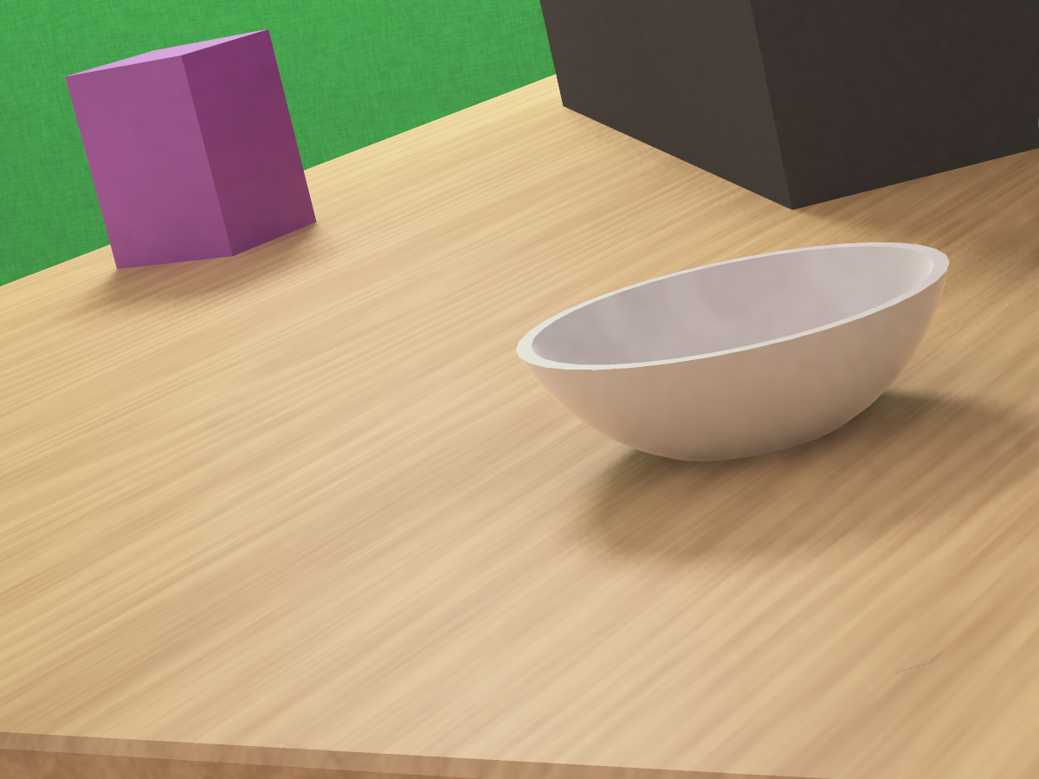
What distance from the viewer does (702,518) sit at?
411 mm

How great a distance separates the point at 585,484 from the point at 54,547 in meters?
0.121

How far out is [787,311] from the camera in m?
0.487

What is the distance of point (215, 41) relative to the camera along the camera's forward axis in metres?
0.864

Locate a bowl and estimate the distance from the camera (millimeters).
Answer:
(745, 380), 417 millimeters

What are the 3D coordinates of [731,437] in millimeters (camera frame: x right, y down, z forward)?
(39, 9, 430)

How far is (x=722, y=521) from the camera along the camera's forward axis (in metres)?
0.407

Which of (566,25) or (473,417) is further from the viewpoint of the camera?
(566,25)

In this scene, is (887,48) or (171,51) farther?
(171,51)

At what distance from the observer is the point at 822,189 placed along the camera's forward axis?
684mm

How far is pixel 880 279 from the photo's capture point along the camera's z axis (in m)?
0.473

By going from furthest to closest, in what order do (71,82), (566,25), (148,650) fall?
1. (566,25)
2. (71,82)
3. (148,650)

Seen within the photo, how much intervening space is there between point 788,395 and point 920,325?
0.104ft

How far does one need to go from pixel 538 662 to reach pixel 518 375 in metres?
0.201

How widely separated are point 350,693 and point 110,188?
1.758 ft

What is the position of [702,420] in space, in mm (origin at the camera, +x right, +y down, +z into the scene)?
(33, 6, 425)

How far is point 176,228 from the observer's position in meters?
0.858

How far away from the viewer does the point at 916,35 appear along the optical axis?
2.227 feet
